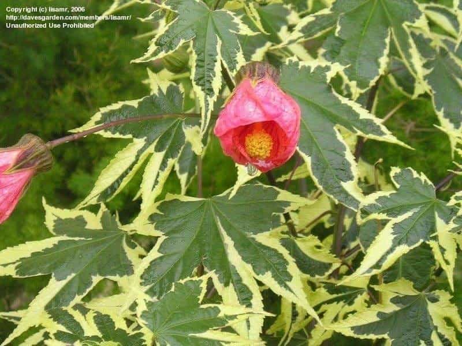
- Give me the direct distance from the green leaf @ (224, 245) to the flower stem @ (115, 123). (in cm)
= 6.7
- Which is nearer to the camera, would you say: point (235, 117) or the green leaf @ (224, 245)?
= point (235, 117)
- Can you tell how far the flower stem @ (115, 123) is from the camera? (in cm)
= 33.7
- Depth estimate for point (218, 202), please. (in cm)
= 36.8
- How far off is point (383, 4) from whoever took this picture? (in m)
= 0.378
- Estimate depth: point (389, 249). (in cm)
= 33.0
